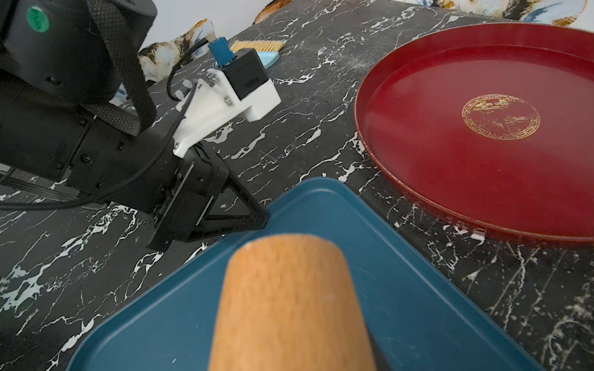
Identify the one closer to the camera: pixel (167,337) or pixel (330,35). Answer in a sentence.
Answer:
Between pixel (330,35) and pixel (167,337), the nearer to the camera turns out to be pixel (167,337).
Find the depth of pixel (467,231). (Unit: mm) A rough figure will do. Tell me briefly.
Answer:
Pixel (467,231) has a depth from the camera of 227 millimeters.
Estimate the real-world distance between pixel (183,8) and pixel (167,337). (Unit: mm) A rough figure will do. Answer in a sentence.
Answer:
A string stretched from pixel (183,8) to pixel (167,337) would measure 577 millimeters.
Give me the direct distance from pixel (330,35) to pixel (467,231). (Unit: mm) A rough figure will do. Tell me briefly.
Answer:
The distance separating pixel (330,35) and pixel (467,231) is roughly 344 millimeters.
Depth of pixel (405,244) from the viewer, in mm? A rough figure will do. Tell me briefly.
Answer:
The depth at pixel (405,244) is 222 millimeters.
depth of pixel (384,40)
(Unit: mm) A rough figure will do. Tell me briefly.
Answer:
The image puts pixel (384,40) at a depth of 406 millimeters.
